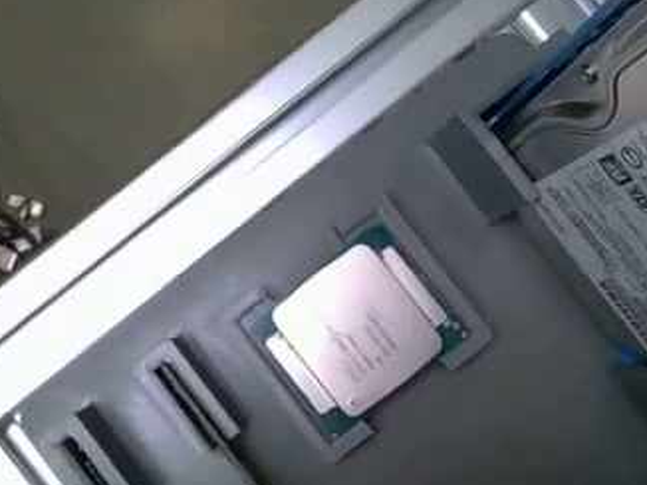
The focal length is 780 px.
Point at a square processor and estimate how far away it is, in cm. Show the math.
Position in the image: (352, 324)
Opposite edges: (314, 274), (400, 383)
Size in the image = √((400 − 314)² + (383 − 274)²) = 139 px
True size ≈ 4.2 cm
Depth = focal length × true size ÷ size in the image = 780 × 4.2 ÷ 139 = 23.6 cm
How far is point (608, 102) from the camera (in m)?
0.16
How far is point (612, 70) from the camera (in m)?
0.15
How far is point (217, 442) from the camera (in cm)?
23.1
